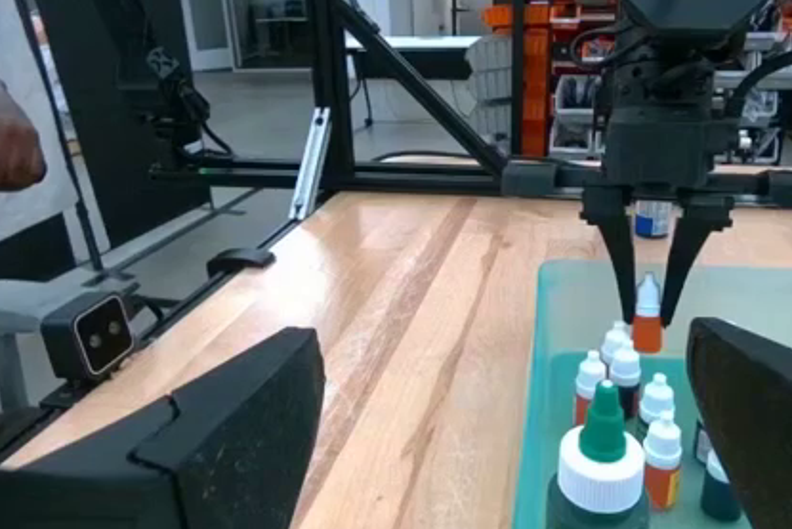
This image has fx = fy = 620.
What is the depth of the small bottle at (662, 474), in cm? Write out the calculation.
Real size ≈ 4.5 cm
Edge pixels: (662, 415), (662, 508)
Apparent size = 508 - 415 = 93 px
Depth = focal length × real size / apparent size = 620 × 4.5 / 93 = 30.0 cm
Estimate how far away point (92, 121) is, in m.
2.442
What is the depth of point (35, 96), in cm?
217.5
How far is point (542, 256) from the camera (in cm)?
58.5
